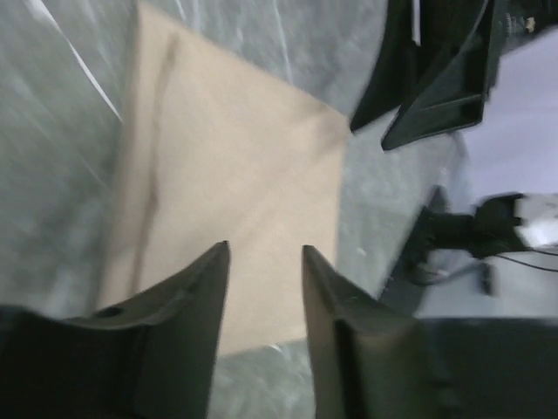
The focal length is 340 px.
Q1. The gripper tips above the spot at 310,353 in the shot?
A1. Yes.

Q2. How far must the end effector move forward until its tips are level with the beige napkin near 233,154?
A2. The forward offset of the beige napkin near 233,154 from the gripper's fingertips along the gripper's axis is 14.0 centimeters.

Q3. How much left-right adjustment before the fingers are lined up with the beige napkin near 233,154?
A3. Laterally, the beige napkin near 233,154 lies away from the gripper tips by 3.4 centimeters left.

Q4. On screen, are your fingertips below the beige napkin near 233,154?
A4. Yes.

